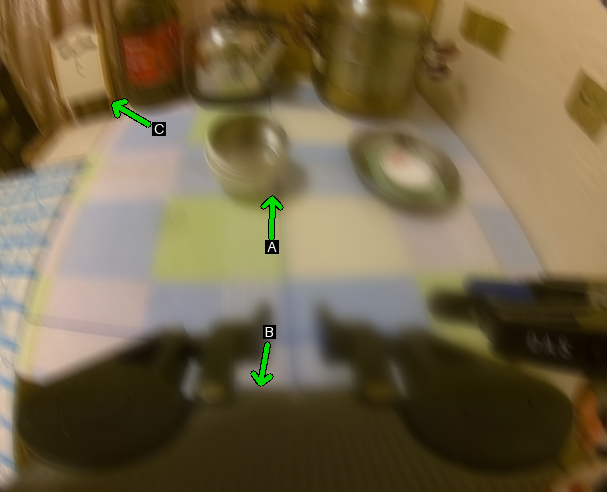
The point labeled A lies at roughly 44.1 cm from the camera.
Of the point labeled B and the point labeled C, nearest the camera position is the point labeled B.
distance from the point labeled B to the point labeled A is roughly 27.3 cm
